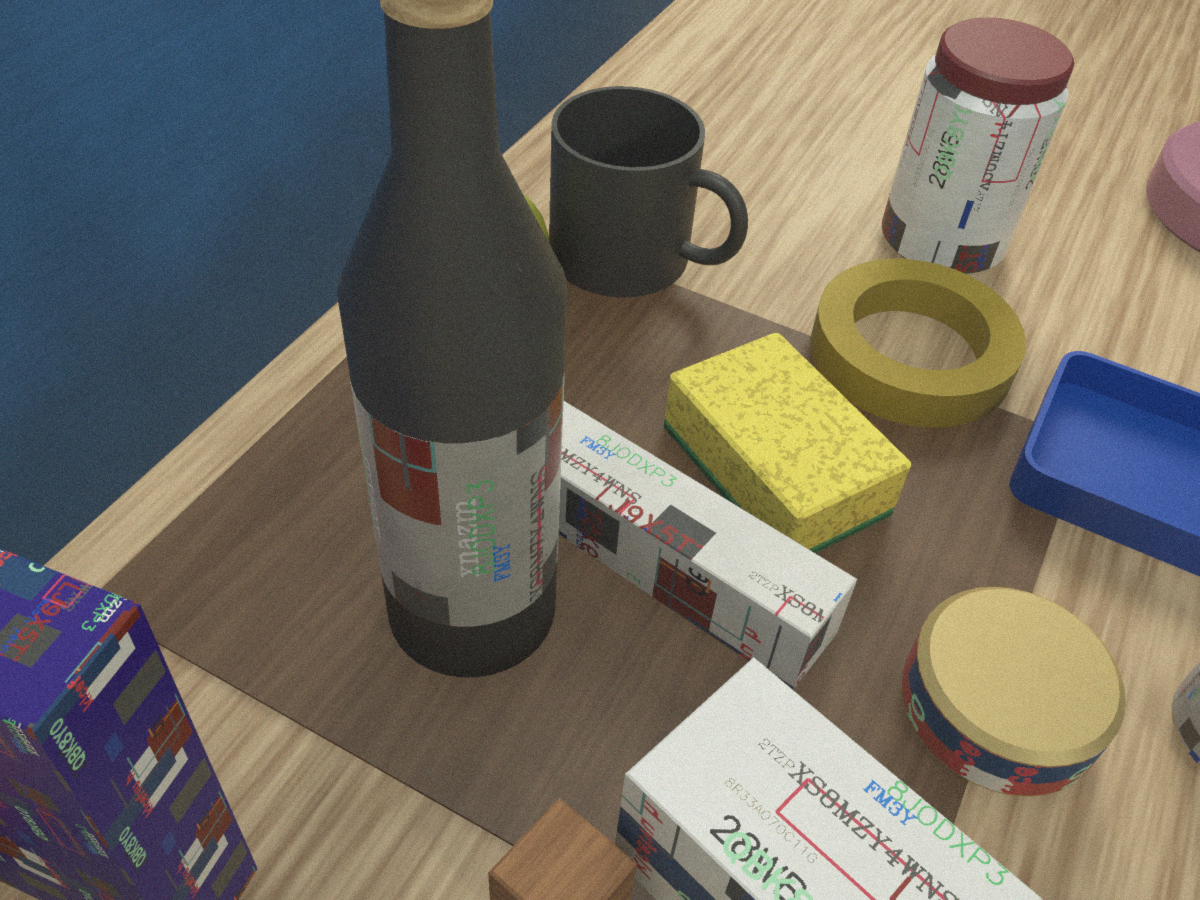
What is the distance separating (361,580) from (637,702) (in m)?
0.140

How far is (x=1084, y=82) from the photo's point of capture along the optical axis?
0.865 meters

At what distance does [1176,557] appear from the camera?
1.775ft

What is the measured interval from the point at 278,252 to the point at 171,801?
73.3 centimetres

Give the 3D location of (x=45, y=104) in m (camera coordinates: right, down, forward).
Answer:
(-0.359, -0.224, 0.722)

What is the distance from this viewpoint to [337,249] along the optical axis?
3.547ft

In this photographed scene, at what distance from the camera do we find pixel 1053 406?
0.612 metres

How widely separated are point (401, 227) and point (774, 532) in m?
0.233

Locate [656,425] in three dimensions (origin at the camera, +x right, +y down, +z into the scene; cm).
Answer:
(3.0, -1.3, 59.1)

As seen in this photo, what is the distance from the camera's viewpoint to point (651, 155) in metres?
0.679

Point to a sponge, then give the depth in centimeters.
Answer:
[784, 443], 53.3 centimeters

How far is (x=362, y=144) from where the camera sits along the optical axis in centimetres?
105.1

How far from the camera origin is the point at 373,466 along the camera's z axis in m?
0.402

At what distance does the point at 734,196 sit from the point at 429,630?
0.300 meters

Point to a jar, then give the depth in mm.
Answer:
(976,142), 621 mm

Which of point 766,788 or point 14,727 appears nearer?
point 14,727

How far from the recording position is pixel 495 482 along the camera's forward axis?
1.286 ft

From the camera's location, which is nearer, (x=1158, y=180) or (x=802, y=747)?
(x=802, y=747)

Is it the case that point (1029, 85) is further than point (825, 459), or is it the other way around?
point (1029, 85)
